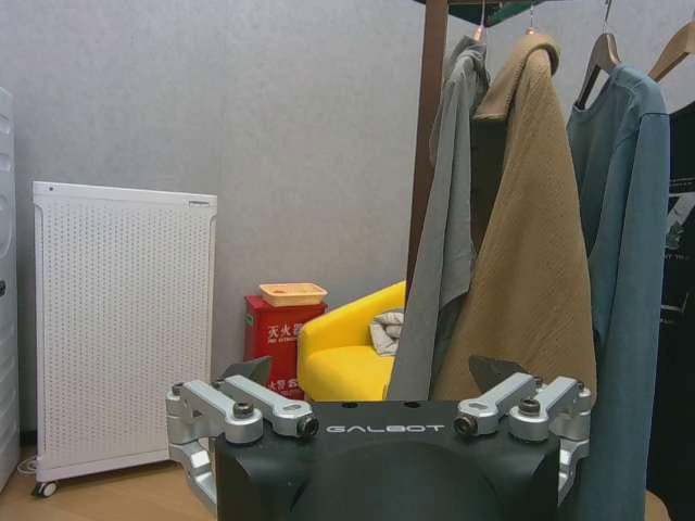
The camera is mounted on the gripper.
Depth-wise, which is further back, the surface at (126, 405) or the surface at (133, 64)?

surface at (133, 64)

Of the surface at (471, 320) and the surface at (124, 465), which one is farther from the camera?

surface at (124, 465)

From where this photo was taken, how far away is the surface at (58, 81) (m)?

1.56

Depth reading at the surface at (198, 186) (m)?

1.84

